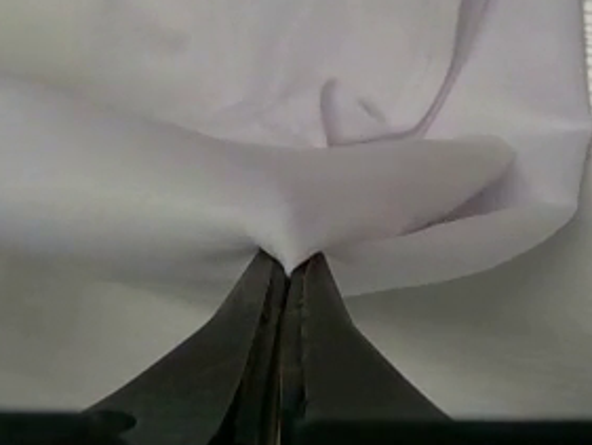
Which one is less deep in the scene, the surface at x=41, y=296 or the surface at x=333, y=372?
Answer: the surface at x=333, y=372
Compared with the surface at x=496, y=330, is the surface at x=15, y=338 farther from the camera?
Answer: yes
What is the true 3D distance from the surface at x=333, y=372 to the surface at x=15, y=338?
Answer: around 373 millimetres
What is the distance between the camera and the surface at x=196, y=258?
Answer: around 180 millimetres
